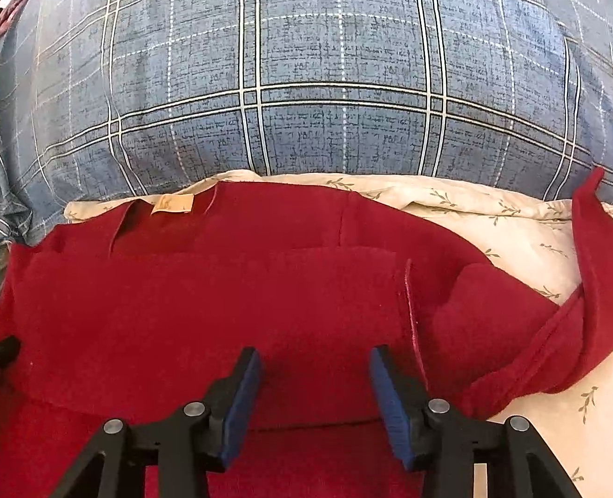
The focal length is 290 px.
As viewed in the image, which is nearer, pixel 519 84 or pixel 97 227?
pixel 519 84

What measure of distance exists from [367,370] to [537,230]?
0.188m

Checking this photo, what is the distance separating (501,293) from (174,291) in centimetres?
16.9

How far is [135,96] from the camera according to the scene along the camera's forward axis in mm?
210

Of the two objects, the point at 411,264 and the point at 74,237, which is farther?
the point at 74,237

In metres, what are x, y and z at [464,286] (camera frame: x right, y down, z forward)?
(0.079, 0.017, 0.127)

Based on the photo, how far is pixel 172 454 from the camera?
49 millimetres

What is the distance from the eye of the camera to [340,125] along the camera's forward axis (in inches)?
8.71

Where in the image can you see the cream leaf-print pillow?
(586, 403)

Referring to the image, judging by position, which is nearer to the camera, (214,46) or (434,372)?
(434,372)

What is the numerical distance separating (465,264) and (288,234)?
105mm

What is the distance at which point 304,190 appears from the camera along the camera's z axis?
8.00 inches

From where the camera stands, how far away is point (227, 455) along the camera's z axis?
0.057 metres

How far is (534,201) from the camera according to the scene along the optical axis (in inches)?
8.49

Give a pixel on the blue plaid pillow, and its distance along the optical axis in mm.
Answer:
(307, 77), 202 mm

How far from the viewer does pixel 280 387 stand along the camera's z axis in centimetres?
10.1

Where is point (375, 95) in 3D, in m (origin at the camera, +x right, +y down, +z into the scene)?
(0.055, -0.125, 0.203)

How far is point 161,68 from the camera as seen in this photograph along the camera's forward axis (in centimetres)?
20.1

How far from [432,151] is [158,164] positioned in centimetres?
25.5
